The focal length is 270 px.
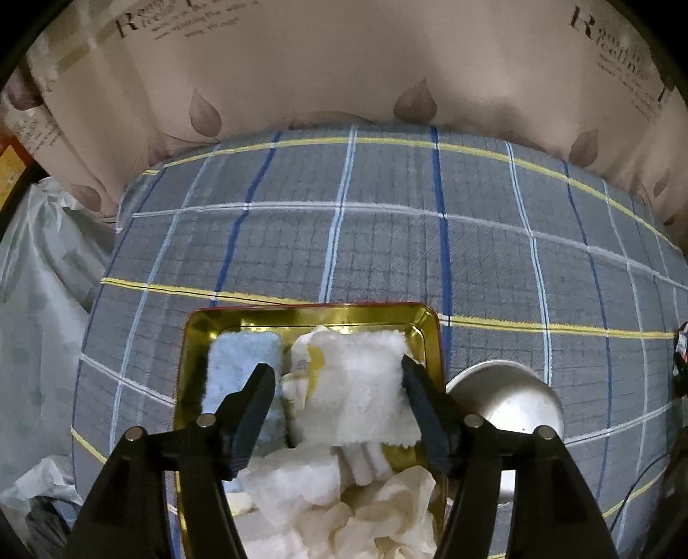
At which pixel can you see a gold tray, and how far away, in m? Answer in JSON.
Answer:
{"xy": [188, 344], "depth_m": 0.167}

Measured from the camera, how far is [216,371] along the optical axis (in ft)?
0.536

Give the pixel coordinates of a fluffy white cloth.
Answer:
(361, 387)

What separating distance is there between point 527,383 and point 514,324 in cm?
7.0

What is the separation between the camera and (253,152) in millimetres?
306

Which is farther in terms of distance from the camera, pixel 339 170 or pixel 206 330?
pixel 339 170

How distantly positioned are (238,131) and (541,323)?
0.447 meters

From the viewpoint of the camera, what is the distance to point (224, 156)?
31.2 centimetres

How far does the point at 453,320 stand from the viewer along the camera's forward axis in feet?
0.659

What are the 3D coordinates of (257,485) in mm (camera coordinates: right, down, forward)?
(-40, 92, 100)

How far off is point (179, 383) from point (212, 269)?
0.126 m

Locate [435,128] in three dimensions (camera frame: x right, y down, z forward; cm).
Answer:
(12.3, -21.6, 27.3)

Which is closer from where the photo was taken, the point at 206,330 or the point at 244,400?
the point at 244,400

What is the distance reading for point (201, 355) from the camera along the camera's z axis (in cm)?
17.8

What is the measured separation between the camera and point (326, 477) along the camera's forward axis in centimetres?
10.4

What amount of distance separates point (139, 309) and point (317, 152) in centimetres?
28.1

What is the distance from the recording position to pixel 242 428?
2.95 inches

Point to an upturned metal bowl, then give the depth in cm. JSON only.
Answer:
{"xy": [508, 404], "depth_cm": 13.4}

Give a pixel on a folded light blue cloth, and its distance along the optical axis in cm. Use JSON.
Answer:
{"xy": [241, 366], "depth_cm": 16.2}

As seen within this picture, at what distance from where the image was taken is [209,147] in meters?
0.331

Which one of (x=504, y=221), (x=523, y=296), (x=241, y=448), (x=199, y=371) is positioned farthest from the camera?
(x=504, y=221)
